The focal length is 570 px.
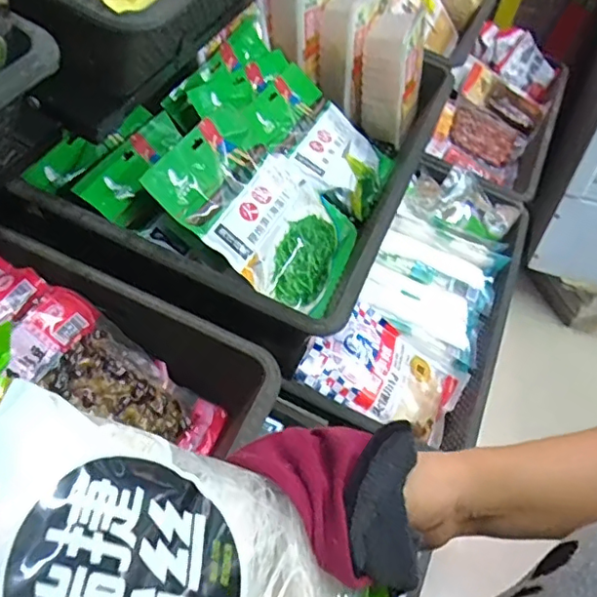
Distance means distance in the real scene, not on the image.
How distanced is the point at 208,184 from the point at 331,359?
312mm

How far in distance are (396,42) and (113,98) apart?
441mm

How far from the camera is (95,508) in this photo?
0.704 feet

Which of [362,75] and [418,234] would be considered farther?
[418,234]

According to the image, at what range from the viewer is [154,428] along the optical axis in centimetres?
53.4

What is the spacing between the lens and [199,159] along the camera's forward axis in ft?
2.030

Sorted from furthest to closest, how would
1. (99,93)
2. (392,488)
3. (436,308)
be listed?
1. (436,308)
2. (99,93)
3. (392,488)

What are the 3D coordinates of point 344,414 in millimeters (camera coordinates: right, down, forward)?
(62, 154, 761)

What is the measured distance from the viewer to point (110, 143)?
653 mm

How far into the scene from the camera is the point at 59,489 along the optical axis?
0.694 ft

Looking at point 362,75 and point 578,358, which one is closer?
point 362,75

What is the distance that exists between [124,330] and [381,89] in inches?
20.38

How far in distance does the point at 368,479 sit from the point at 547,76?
1387 mm

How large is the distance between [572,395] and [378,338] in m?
1.419

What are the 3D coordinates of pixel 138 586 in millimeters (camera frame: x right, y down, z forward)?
(-59, 106, 210)

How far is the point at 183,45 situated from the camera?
0.565 meters

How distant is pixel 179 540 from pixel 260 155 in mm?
501

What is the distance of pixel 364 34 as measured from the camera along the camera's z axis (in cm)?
79.2

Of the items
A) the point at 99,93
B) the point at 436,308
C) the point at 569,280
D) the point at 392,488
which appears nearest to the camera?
the point at 392,488

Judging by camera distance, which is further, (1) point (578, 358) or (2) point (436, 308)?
(1) point (578, 358)

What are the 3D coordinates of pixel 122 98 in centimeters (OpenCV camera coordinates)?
(-15.2, -17.3, 49.2)

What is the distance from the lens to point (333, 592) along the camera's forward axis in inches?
10.60

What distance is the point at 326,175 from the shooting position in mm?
761
